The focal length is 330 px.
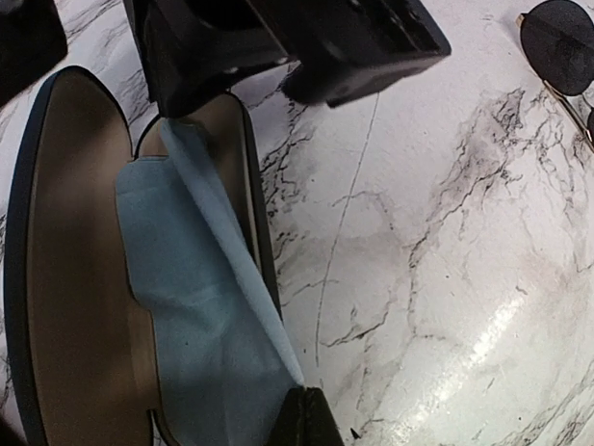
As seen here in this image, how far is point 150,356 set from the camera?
11.9cm

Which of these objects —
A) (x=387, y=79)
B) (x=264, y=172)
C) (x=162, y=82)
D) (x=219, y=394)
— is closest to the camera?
(x=387, y=79)

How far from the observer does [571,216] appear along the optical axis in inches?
5.23

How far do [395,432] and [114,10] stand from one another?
1.112ft

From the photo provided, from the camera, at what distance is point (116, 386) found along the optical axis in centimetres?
9.6

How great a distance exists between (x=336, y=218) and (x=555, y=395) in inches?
5.67

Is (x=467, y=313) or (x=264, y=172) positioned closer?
(x=467, y=313)

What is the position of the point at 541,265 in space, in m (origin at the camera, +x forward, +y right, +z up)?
(0.128, 0.120, -0.020)

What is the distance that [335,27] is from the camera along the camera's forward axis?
0.046 m

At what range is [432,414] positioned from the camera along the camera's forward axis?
0.378 ft

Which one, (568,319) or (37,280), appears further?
(568,319)

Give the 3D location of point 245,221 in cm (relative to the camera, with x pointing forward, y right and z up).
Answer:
(12.5, -2.0, 0.1)

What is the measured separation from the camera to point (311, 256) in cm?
13.7

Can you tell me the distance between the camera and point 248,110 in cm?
15.9

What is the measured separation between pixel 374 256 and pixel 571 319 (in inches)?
4.42

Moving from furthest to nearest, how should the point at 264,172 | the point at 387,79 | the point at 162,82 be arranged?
the point at 264,172, the point at 162,82, the point at 387,79

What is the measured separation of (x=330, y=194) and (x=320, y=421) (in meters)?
0.097

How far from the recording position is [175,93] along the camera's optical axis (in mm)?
89

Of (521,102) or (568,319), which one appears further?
(521,102)

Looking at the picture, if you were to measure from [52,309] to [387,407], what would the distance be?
0.129 m

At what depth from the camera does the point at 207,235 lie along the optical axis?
4.99 inches

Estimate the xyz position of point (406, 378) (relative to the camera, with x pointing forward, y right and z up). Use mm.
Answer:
(121, 46, -65)

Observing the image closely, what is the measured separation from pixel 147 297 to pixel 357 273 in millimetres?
88
